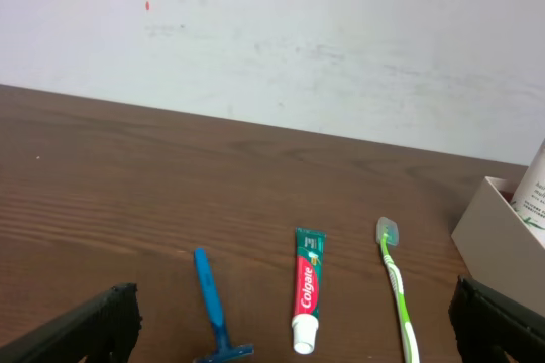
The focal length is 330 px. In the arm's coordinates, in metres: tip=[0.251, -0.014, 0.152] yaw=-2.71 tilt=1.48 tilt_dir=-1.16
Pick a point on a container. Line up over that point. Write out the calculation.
Container: pixel (509, 252)
Spot straight below the gripper: below the picture
Error right in the picture ≈ 0.234 m
Error up in the picture ≈ 0.167 m
Picture right, in the arm's axes = (cos(yaw), sin(yaw)) = (cos(-2.71), sin(-2.71)) = (-0.908, -0.418)
Picture up, in the arm's axes = (-sin(yaw), cos(yaw)) = (0.418, -0.908)
Move = error right * picture right + error up * picture up = 0.234 * (-0.908, -0.418) + 0.167 * (0.418, -0.908) = (-0.143, -0.249) m
New position = tip + move = (0.251, -0.014) + (-0.143, -0.249) = (0.108, -0.263) m
Distance to move = sqrt((-0.143)^2 + (-0.249)^2) = 0.287 m
Already lined up (within 0.02 m)? 0.287 >= 0.02, so no
